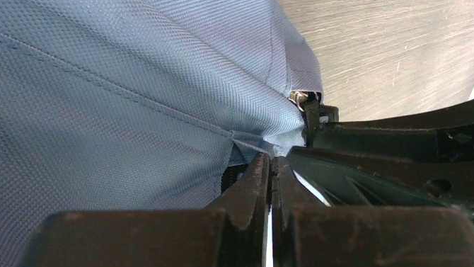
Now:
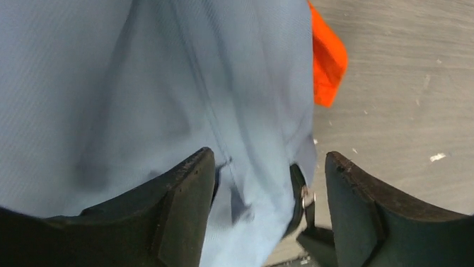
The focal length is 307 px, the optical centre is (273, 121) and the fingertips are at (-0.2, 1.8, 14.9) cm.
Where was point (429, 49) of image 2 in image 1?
[398, 40]
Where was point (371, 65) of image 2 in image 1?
[357, 69]
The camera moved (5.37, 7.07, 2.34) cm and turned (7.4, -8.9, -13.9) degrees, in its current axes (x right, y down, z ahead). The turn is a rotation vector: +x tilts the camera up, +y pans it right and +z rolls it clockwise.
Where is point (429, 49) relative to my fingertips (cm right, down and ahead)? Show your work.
In image 1: (398, 40)
Lens distortion: small
Without the rotation = (398, 40) rotated by (-7.4, 8.9, 13.9) degrees = (467, 116)
Disparity in y = 116 - 49 = 67 px
Pixels from centre = 116 - 121 = -5 px
Depth = (focal length * move down - pixels from centre * move ahead) / disparity = (307 * 7.07 - (-5) * 2.34) / 67 = (2170.49 - (-11.7)) / 67 = 2182.19 / 67 = 32.6 cm
Right of the camera ≈ 16.8 cm
Down from the camera ≈ -7.6 cm
From the fingertips = (right, down, depth) - fingertips = (16.8, -7.6, 32.6) - (-0.2, 1.8, 14.9) = (17.0, -9.4, 17.7) cm
Would closing now pinch that exact spot? no
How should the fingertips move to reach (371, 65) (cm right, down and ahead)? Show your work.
In image 1: (357, 69)
Lens distortion: small
Without the rotation = (357, 69) rotated by (-7.4, 8.9, 13.9) degrees = (415, 136)
Disparity in y = 136 - 65 = 71 px
Pixels from centre = 136 - 121 = 15 px
Depth = (focal length * move down - pixels from centre * move ahead) / disparity = (307 * 7.07 - 15 * 2.34) / 71 = (2170.49 - 35.1) / 71 = 2135.39 / 71 = 30.1 cm
Right of the camera = (x - centre x) * depth / focal length = (371 - 273) * 30.1 / 307 = 9.6 cm
Down from the camera = (y - centre y) * depth / focal length = (65 - 121) * 30.1 / 307 = -5.5 cm
From the fingertips = (right, down, depth) - fingertips = (9.6, -5.5, 30.1) - (-0.2, 1.8, 14.9) = (9.8, -7.3, 15.2) cm
Would closing now pinch that exact spot? no
